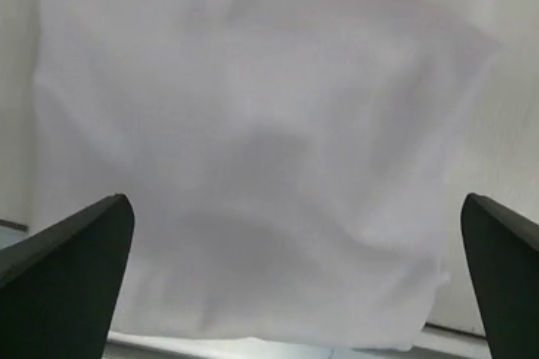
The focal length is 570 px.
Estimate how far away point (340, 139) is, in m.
0.28
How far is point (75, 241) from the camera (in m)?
0.12
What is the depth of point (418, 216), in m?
0.29
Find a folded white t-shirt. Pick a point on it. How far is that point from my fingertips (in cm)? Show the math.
Where the fingertips would meet: pixel (286, 210), depth ≈ 14.9 cm
Folded white t-shirt: pixel (254, 149), depth ≈ 27.6 cm
Forward = object depth − fingertip depth = 27.6 − 14.9 = 12.7 cm
Right of the fingertips ≈ -1.7 cm
Down from the fingertips ≈ -1.5 cm
Straight-line distance = √(forward² + right² + down²) = √(12.7² + (-1.7)² + (-1.5)²) = 12.9 cm
